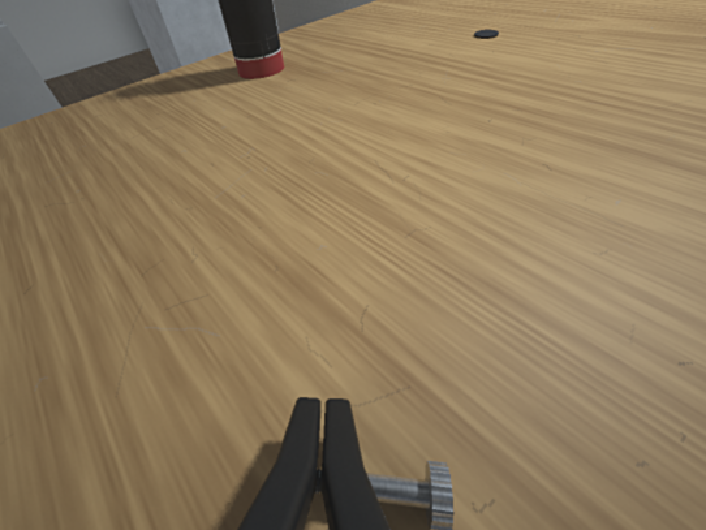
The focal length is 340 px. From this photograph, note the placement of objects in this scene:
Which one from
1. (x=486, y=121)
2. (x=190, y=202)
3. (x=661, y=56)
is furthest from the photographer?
(x=661, y=56)

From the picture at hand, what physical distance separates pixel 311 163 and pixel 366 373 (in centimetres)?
13.3

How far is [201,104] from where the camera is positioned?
0.890 ft

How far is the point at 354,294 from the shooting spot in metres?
0.131

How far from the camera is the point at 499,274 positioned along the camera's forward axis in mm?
135

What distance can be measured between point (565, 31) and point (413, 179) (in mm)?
262

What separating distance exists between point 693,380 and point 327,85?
0.277 metres

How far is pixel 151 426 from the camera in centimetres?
10.0

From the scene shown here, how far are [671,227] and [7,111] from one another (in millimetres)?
1423

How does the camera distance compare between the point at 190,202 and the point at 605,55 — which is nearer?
the point at 190,202

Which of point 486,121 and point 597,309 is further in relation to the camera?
point 486,121

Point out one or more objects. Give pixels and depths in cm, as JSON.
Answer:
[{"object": "bolt", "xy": [417, 494], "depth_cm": 7.8}, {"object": "bottle", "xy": [248, 16], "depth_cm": 26.8}, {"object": "coin", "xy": [486, 34], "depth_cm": 32.5}]

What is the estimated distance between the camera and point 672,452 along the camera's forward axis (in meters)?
0.092

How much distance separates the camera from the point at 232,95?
10.99 inches

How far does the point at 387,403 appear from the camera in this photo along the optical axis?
0.103 m

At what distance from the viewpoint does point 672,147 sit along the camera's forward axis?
18.5 cm

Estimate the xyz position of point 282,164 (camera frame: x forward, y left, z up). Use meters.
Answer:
(0.200, 0.043, 0.059)

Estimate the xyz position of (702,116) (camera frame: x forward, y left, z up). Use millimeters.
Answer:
(204, -193, 82)
